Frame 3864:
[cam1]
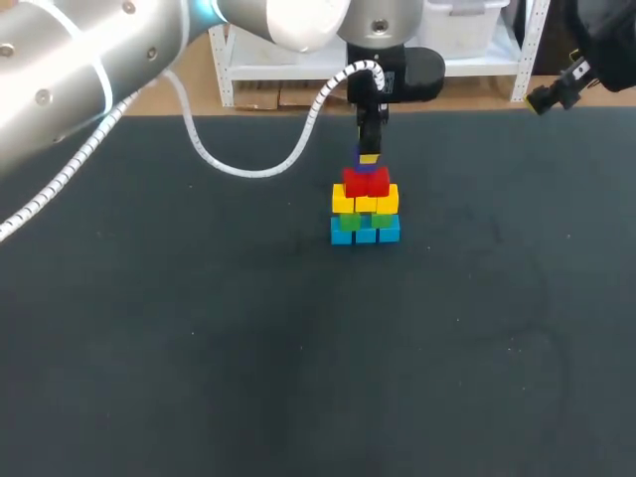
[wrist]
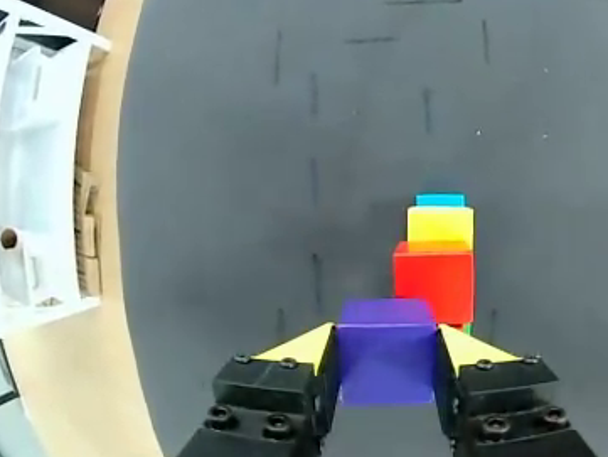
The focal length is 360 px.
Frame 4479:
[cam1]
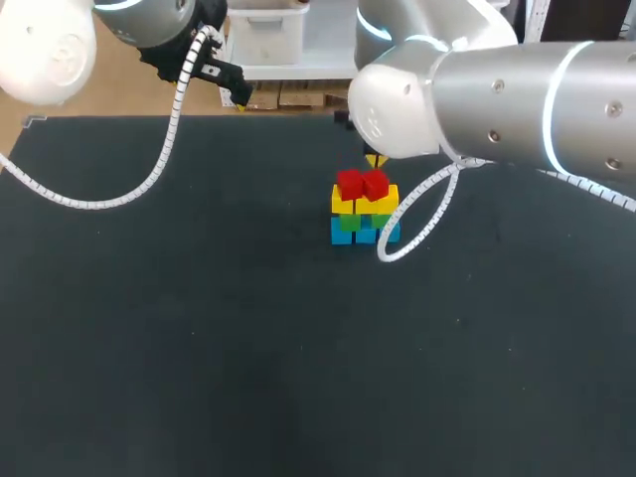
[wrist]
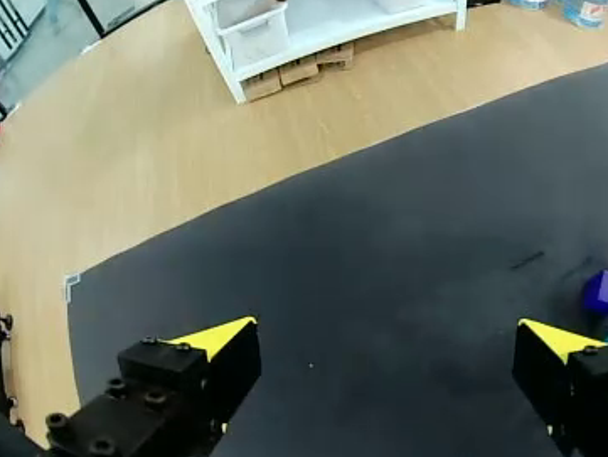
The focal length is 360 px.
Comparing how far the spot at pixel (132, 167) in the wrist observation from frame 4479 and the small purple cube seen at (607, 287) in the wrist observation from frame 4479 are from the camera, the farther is the spot at pixel (132, 167) in the wrist observation from frame 4479.
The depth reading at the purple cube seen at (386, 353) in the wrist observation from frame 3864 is 10.4 centimeters.
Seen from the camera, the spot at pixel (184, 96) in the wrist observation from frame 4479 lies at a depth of 160.8 centimeters.
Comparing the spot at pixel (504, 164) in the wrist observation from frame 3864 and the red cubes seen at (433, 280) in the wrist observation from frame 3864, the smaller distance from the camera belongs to the red cubes seen at (433, 280) in the wrist observation from frame 3864.
